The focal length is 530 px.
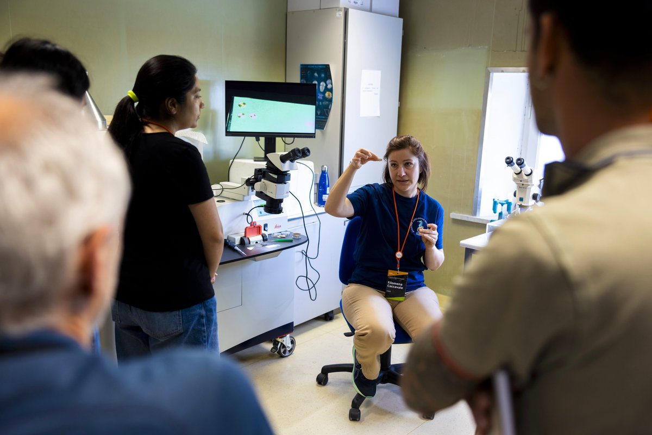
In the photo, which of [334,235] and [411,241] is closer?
[411,241]

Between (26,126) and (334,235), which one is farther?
(334,235)

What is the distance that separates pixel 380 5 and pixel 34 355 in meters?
3.75

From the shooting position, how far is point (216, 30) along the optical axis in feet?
11.3

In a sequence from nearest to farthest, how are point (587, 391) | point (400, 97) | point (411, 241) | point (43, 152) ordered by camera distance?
point (43, 152) < point (587, 391) < point (411, 241) < point (400, 97)

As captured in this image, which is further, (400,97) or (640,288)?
(400,97)

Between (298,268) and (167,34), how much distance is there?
5.34 feet

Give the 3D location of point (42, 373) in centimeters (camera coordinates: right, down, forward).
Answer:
(-25, 14, 47)

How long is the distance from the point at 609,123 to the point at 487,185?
3390 mm

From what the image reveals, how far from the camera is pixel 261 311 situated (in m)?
3.05

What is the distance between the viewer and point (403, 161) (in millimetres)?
2588

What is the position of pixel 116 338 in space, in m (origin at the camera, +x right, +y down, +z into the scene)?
(-0.77, 0.44, 1.96)

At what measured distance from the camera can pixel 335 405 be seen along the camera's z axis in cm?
270

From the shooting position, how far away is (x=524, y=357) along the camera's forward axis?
0.61m

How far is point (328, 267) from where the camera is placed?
11.7ft

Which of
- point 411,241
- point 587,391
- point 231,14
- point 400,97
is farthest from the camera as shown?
point 400,97

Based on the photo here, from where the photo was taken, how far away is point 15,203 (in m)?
0.47

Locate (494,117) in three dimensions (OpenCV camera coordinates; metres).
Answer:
(1.20, -0.71, 3.80)

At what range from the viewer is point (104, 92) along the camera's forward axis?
2.96 meters

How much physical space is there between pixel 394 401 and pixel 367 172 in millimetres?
1655

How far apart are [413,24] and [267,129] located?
5.14 ft

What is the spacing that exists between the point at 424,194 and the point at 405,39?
1892 millimetres

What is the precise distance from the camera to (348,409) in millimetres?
2664
